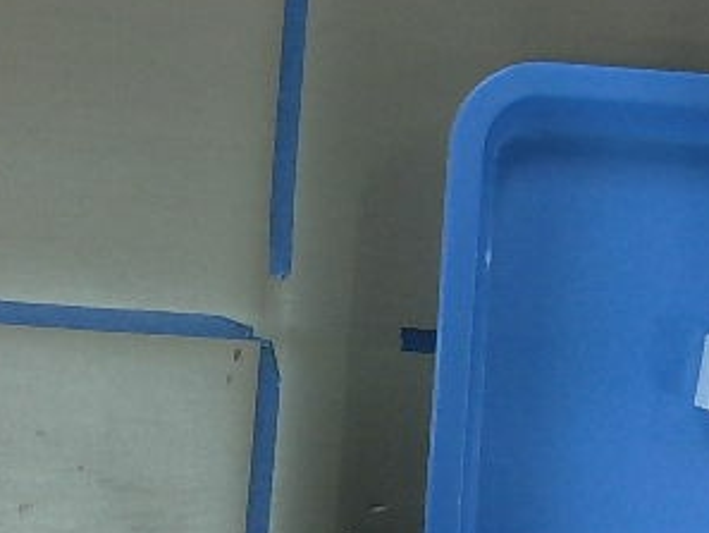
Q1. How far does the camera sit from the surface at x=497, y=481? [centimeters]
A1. It's 48.4 cm away.

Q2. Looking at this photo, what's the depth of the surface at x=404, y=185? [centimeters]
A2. Its depth is about 48.5 cm.

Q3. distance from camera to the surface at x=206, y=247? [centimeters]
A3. 48.2 cm, roughly.

